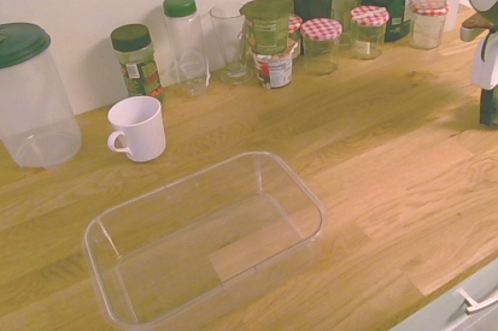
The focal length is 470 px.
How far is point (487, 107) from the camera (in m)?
0.777
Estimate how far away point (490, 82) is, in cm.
70.2
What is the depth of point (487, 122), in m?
0.796
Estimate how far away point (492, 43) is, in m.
0.687
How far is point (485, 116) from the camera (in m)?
0.792
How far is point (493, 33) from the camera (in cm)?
67.8
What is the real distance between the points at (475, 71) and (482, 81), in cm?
1.8
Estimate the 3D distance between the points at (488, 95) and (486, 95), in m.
0.004
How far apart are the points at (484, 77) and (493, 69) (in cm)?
1.9
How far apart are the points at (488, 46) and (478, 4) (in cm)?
10.9
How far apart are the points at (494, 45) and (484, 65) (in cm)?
3.3
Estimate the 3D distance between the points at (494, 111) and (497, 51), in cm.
13.5
